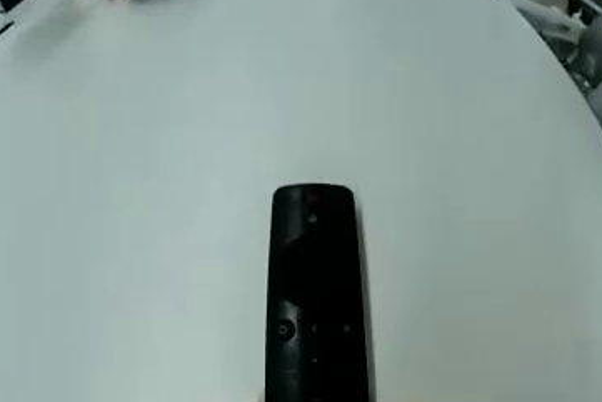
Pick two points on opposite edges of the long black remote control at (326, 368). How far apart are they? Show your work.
Physical size ≈ 3.4 cm
Opposite edges: (265, 368), (367, 368)
Size in the image = 367 - 265 = 102 px
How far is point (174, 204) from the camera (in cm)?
17.2
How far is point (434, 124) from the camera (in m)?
0.20
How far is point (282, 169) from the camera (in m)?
0.18
